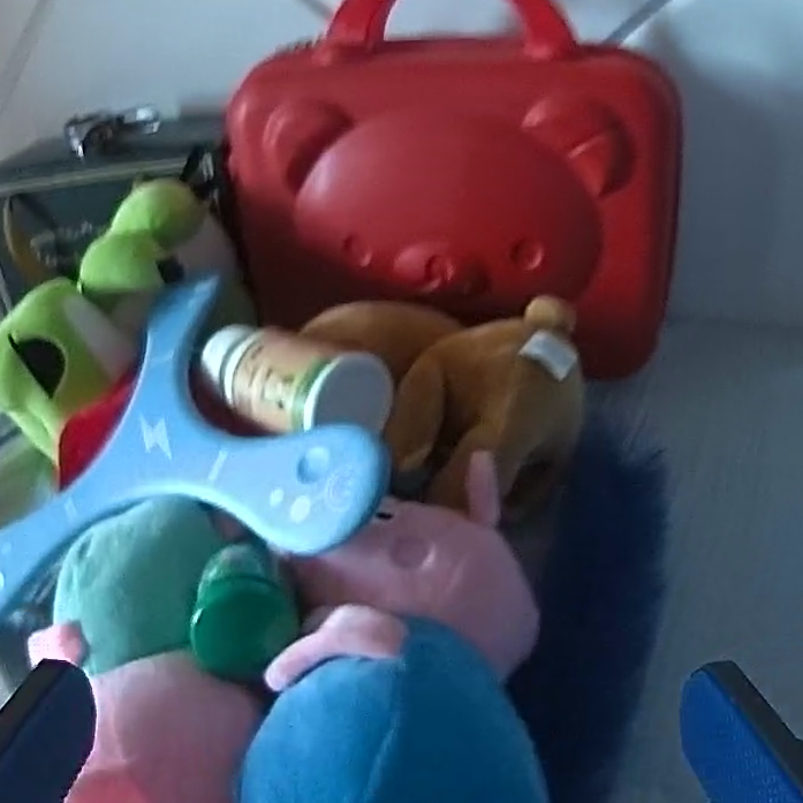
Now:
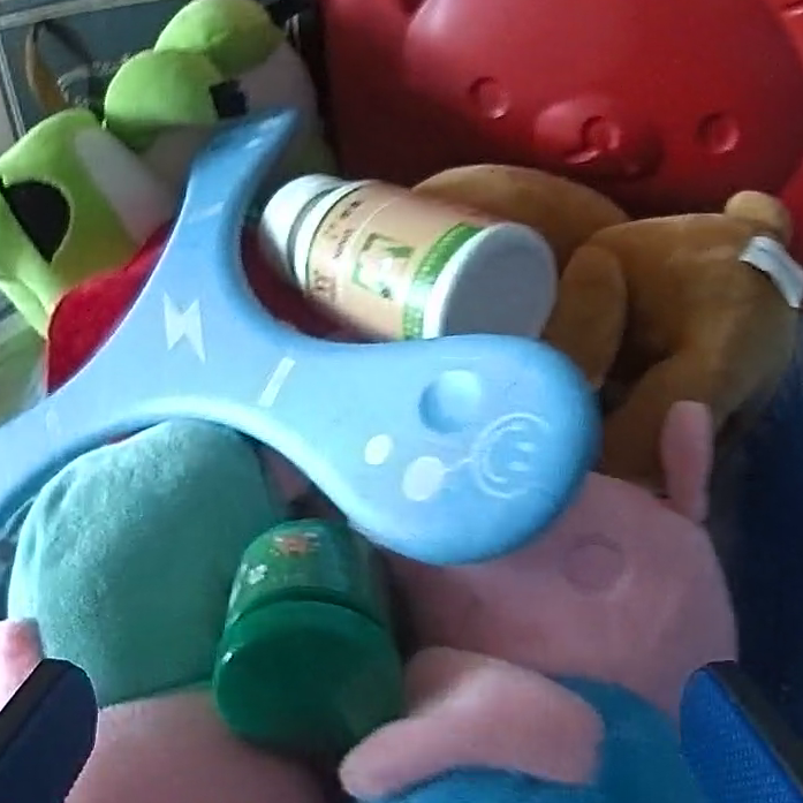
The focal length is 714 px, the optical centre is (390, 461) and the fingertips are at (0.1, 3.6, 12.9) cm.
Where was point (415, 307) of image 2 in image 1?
[297, 412]
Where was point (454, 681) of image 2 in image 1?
[325, 618]
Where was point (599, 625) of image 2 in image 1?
[413, 584]
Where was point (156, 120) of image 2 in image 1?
[119, 288]
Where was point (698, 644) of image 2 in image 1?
[485, 597]
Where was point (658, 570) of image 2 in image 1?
[452, 554]
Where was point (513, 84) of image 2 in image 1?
[373, 238]
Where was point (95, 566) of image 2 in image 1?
[115, 583]
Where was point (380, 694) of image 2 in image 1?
[286, 633]
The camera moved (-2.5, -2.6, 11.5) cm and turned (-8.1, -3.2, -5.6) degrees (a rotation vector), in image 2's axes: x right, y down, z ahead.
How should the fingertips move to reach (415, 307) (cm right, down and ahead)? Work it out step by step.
Match in image 1: (297, 412)
Lens distortion: small
Without the rotation = (297, 412) rotated by (8.1, 3.2, 5.6) degrees = (346, 302)
Parallax in x = 346 - 415 = -69 px
Pixels from centre = 346 - 390 = -44 px
Depth = (focal length * move right - pixels from centre * move ahead) / parallax = (714 * (-2.5) - (-44) * 11.5) / (-69) = (-1785 - (-506)) / (-69) = -1279 / (-69) = 18.5 cm
Right of the camera = (x - centre x) * depth / focal length = (415 - 390) * 18.5 / 714 = 0.6 cm
Down from the camera = (y - centre y) * depth / focal length = (307 - 461) * 18.5 / 714 = -4.0 cm
From the fingertips = (right, down, depth) - fingertips = (0.6, -4.0, 18.5) - (0.1, 3.6, 12.9) = (0.5, -7.6, 5.6) cm
Would the fingertips close on that exact spot? no
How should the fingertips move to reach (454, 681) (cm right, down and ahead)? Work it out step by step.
Match in image 1: (325, 618)
Lens distortion: small
Without the rotation = (325, 618) rotated by (8.1, 3.2, 5.6) degrees = (356, 509)
Parallax in y = 509 - 681 = -172 px
Pixels from centre = 509 - 461 = 48 px
Depth = (focal length * move down - pixels from centre * move ahead) / parallax = (714 * (-2.6) - 48 * 11.5) / (-172) = (-1856.4 - 552) / (-172) = -2408.4 / (-172) = 14.0 cm
Right of the camera: about 1.3 cm
Down from the camera: about 4.5 cm
From the fingertips = (right, down, depth) - fingertips = (1.3, 4.5, 14.0) - (0.1, 3.6, 12.9) = (1.2, 0.9, 1.1) cm
Would the fingertips close on that exact spot? maybe
